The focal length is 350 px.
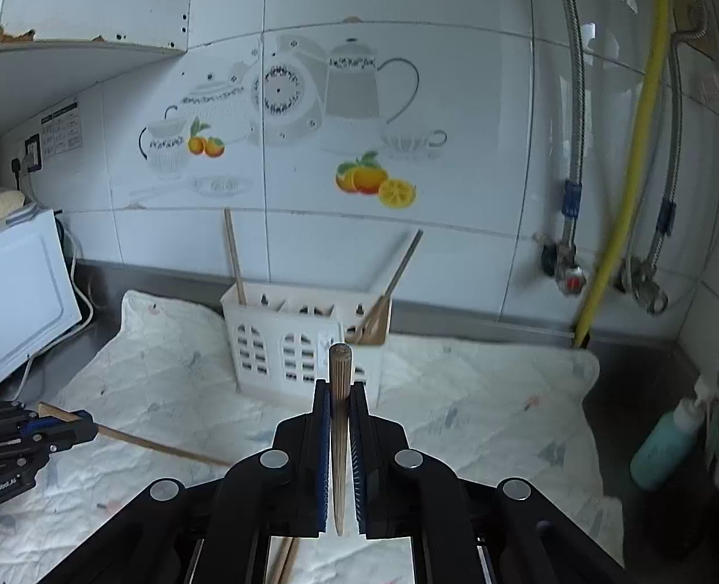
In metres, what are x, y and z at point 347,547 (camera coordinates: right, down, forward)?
(-0.007, 0.239, 0.267)

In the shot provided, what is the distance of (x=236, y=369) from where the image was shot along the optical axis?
0.433 meters

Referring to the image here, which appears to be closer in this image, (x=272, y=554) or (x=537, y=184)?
(x=272, y=554)

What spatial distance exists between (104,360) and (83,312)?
202mm

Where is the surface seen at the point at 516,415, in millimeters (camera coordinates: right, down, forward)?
(217, 166, 427)

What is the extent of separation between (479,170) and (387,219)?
13.0 centimetres

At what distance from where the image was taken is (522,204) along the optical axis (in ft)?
1.267

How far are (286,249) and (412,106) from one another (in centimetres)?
25.5

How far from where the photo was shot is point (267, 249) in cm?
48.9

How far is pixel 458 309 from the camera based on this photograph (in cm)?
46.2

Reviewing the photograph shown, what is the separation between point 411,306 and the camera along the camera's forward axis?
1.547 ft

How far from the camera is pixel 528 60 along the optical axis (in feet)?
1.009

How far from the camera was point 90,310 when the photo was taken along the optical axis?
593 mm

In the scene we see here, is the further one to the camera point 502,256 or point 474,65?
point 502,256

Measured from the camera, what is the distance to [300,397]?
426mm

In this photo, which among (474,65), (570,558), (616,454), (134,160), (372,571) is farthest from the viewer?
(134,160)

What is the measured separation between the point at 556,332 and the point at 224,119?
20.90 inches

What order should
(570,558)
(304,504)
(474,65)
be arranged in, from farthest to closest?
(474,65)
(304,504)
(570,558)

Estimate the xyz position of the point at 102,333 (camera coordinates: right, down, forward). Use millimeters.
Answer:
(-513, 80, 565)

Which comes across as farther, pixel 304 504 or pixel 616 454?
pixel 616 454

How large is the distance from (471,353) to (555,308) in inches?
5.32

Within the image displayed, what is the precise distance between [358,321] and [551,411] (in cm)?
30.5

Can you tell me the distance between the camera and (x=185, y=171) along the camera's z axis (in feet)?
1.509
